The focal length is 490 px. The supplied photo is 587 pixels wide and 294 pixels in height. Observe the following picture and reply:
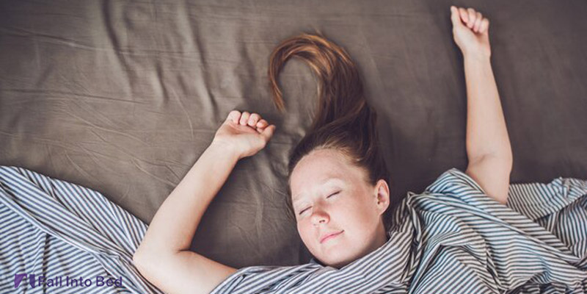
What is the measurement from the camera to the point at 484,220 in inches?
41.8

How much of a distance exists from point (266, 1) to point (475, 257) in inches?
31.3

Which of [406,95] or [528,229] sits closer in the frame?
[528,229]

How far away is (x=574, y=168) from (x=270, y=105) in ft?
2.63

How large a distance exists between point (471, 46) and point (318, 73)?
0.42 meters

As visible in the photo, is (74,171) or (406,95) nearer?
(74,171)

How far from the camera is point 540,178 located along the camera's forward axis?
49.5 inches

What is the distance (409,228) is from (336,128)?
0.28 m

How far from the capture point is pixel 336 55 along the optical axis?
126cm

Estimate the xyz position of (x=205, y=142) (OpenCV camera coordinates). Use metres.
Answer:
(-0.20, -0.01, 1.13)

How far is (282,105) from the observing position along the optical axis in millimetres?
1195

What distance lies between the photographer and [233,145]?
109 centimetres

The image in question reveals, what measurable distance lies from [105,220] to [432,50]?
93cm

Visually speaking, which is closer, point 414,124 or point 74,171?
point 74,171

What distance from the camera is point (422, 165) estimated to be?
122 centimetres

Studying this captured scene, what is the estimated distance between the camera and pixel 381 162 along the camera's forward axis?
114 centimetres

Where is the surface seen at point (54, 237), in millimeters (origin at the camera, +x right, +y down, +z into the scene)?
(-487, 185, 1005)

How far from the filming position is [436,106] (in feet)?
4.21

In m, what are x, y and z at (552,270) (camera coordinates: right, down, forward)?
(0.54, 0.26, 1.04)

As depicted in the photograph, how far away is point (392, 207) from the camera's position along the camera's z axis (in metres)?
1.18

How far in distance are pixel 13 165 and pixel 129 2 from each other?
47cm
